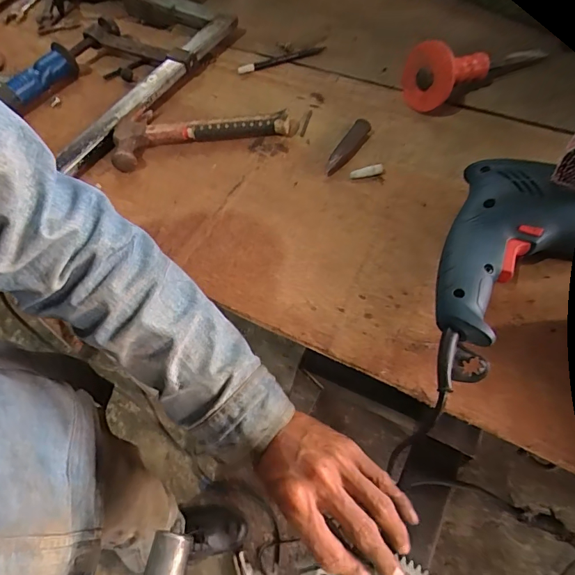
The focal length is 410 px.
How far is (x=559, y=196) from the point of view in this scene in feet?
1.158

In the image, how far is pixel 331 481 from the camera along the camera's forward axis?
0.950 feet

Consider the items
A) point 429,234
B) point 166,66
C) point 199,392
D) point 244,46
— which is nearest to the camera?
point 199,392

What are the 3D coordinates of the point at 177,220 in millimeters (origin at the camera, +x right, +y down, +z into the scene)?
(-120, -74, 449)

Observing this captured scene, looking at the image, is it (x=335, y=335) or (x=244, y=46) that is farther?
(x=244, y=46)

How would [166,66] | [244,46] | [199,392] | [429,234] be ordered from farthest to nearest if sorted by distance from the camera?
1. [244,46]
2. [166,66]
3. [429,234]
4. [199,392]

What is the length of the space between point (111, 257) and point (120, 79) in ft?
1.300

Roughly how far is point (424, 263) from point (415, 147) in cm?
17.0

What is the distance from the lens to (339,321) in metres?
0.369

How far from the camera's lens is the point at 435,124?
0.505m

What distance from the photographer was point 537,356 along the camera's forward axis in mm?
344

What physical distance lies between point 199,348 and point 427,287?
0.703ft

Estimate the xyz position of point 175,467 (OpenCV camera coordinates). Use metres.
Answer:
(-0.327, 0.524, 1.194)

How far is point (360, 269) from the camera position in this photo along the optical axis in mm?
400

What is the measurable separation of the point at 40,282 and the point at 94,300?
1.48 inches

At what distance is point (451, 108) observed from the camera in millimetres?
509

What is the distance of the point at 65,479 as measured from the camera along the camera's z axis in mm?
343

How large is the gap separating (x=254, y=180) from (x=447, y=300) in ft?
0.836

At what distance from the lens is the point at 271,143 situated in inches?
19.71

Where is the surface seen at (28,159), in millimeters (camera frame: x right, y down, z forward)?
(-171, -85, 272)

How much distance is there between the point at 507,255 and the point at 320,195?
199 millimetres

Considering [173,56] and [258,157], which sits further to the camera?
[173,56]

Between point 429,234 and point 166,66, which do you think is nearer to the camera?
point 429,234
